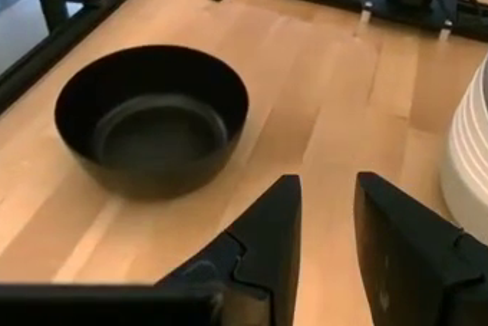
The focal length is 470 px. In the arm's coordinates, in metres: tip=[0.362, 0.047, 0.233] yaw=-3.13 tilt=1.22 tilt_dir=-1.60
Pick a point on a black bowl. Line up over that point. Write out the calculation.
Black bowl: pixel (151, 112)
Going straight down, the gripper lands: below the image
Error right in the image ≈ -0.116 m
Error up in the image ≈ 0.280 m
Image right, in the arm's axes = (cos(yaw), sin(yaw)) = (cos(-3.13), sin(-3.13)) = (-1.000, -0.012)
Image up, in the arm's axes = (-sin(yaw), cos(yaw)) = (0.012, -1.000)
Move = error right * image right + error up * image up = -0.116 * (-1.000, -0.012) + 0.280 * (0.012, -1.000) = (0.119, -0.279) m
Goal = tip + move = (0.362, 0.047) + (0.119, -0.279) = (0.481, -0.232) m
Distance to move = sqrt(0.119^2 + (-0.279)^2) = 0.303 m
Lined up already (within 0.02 m)? 0.303 >= 0.02, so no
